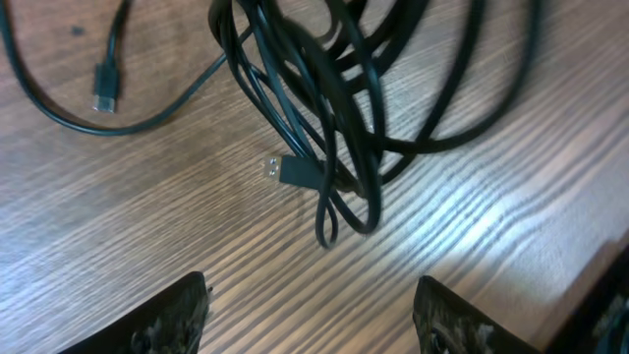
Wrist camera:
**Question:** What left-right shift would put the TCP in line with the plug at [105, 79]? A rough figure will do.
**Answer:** left: 11 centimeters

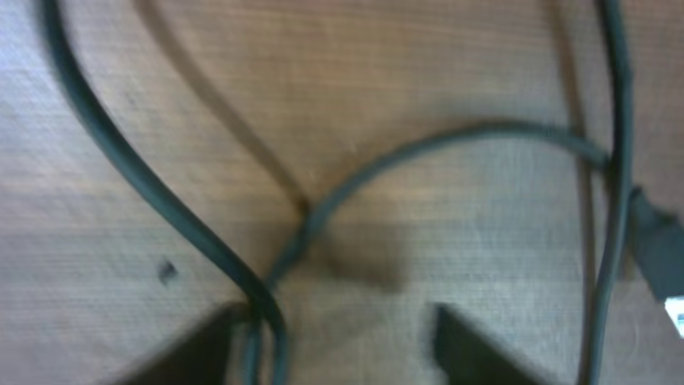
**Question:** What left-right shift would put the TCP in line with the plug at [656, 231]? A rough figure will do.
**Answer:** right: 10 centimeters

